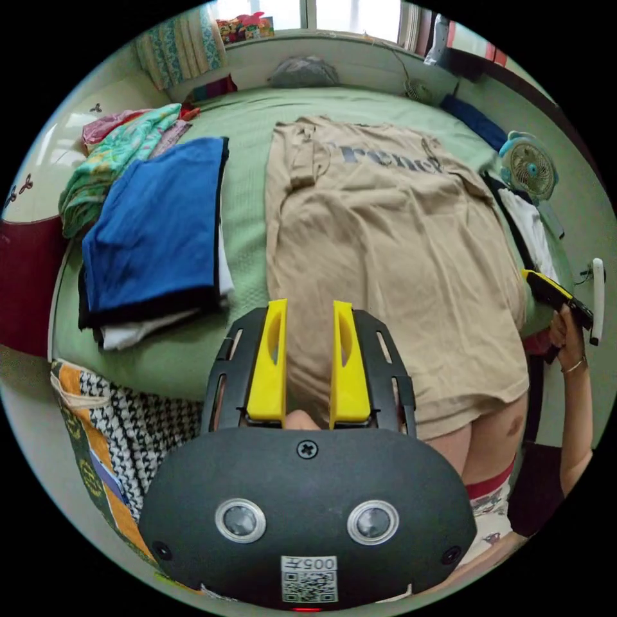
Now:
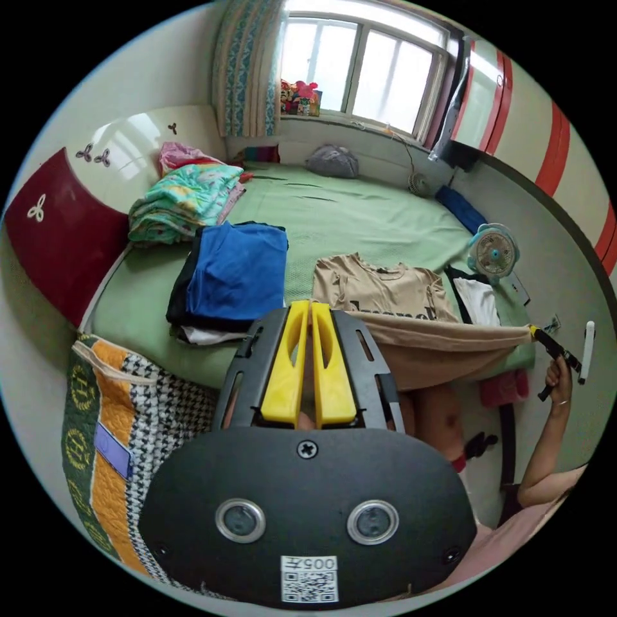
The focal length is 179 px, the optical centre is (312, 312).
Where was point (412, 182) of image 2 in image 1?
[410, 87]
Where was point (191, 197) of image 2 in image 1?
[107, 157]
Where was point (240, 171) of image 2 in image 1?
[177, 107]
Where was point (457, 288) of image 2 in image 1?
[505, 203]
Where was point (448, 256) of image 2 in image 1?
[480, 162]
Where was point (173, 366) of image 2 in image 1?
[115, 377]
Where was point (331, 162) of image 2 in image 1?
[300, 72]
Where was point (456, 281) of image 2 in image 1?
[502, 193]
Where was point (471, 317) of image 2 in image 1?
[527, 243]
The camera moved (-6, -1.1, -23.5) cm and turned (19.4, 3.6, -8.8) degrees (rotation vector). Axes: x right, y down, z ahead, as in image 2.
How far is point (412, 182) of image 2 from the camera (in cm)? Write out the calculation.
Same point in image 1: (410, 87)
Lens distortion: too large to triangulate
Depth by eye ≈ 125.2 cm
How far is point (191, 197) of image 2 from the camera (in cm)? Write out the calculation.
Same point in image 1: (107, 157)
Lens distortion: too large to triangulate
Depth by eye ≈ 49.4 cm
